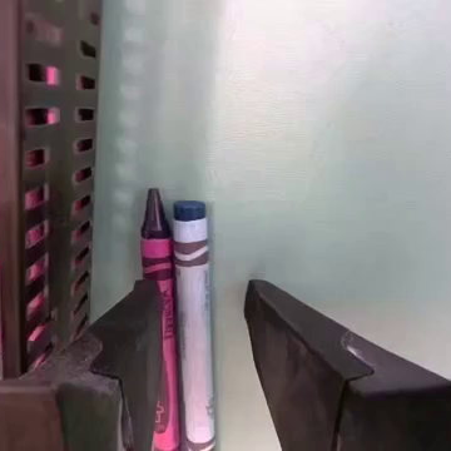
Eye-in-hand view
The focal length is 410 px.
For the TCP to aim directly at the black bin seen at (46, 188), the required in-plane correction is 3.5 cm left and 3.5 cm up.
Laterally, the blue crayon seen at (193, 327) lies away from the gripper tips by 0.4 cm left.
In tool coordinates, the vertical delta from the gripper's pointing axis to the blue crayon seen at (193, 327) is 0.5 cm down.
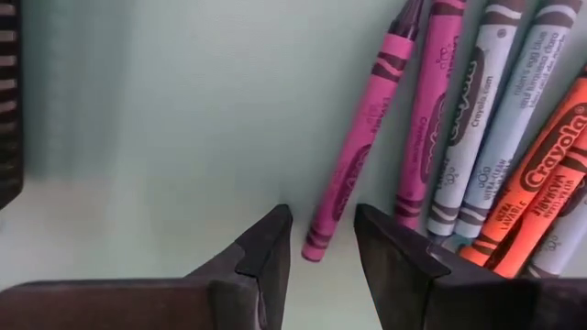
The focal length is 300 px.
For the TCP to aim directly at the pink crayon seen at (356, 170), the required in-plane correction is 0.9 cm right and 2.3 cm up.
